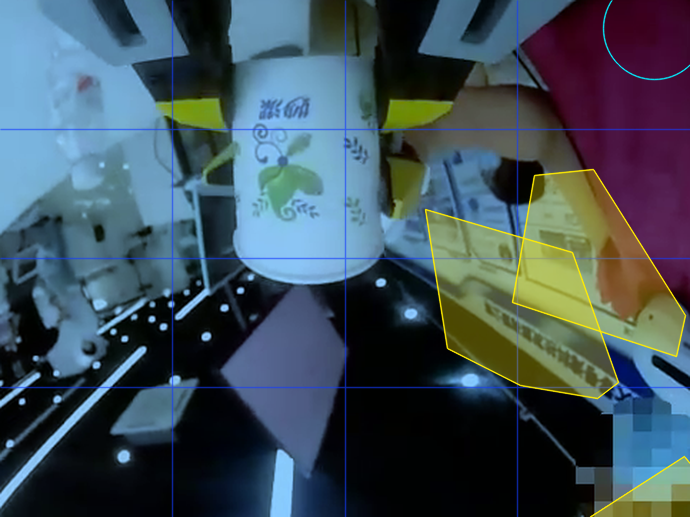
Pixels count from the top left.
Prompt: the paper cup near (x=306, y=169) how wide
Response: around 54 millimetres

